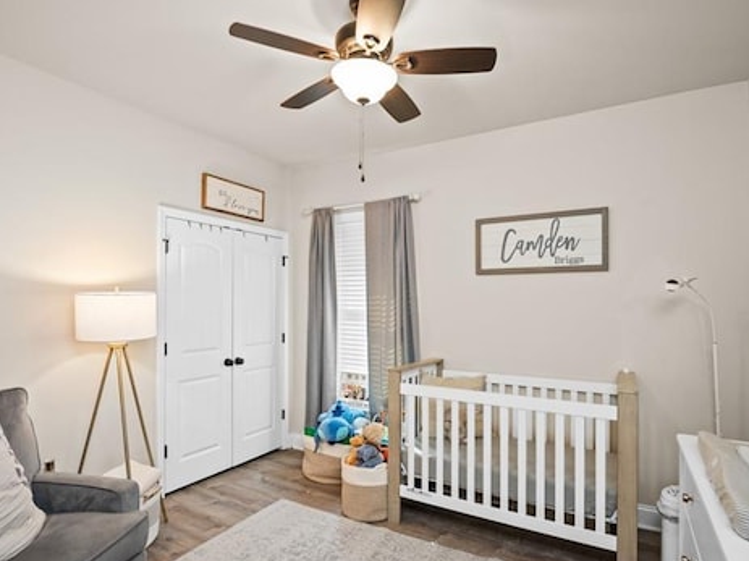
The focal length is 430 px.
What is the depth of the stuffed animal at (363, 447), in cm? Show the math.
Edge pixels: (369, 422), (369, 467)
True span ≈ 30.6 cm
Span in pixels = 467 - 422 = 45 px
Distance = focal length · true span / span in pixels = 430 · 30.6 / 45 = 292.4 cm
